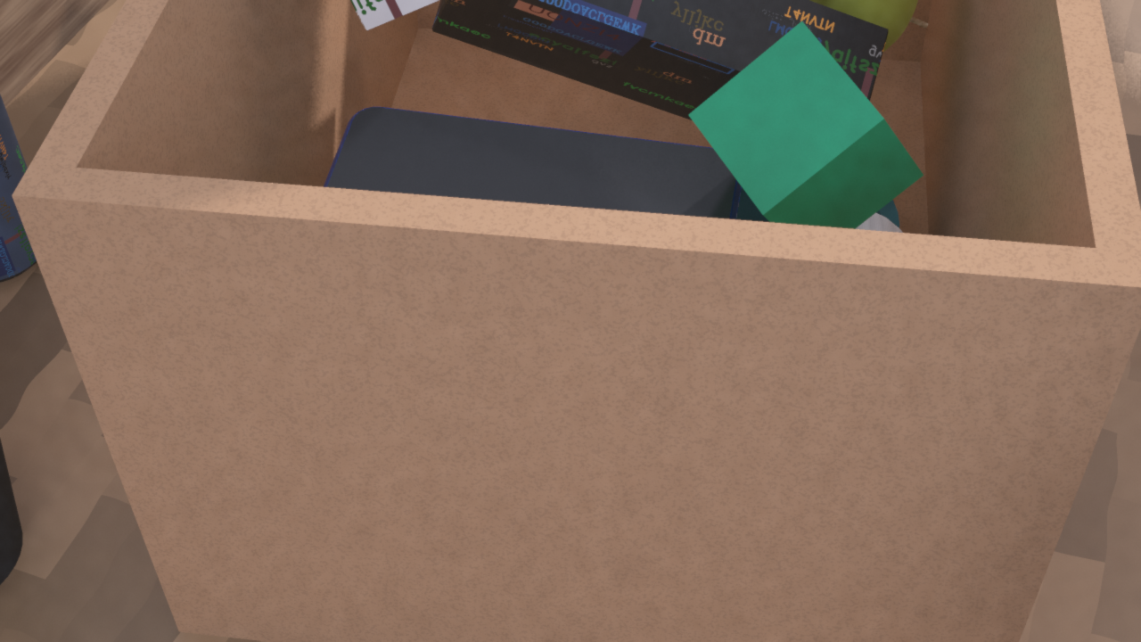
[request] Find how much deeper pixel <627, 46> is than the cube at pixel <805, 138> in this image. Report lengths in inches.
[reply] 5.5 inches
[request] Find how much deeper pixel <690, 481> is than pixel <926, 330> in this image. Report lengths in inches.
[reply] 2.4 inches
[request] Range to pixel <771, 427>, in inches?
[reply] 16.9 inches
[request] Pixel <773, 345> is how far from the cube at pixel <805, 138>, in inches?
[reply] 3.3 inches
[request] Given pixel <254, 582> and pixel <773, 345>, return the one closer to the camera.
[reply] Pixel <773, 345>
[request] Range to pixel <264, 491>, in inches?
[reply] 19.1 inches
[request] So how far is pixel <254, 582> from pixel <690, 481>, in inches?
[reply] 6.8 inches
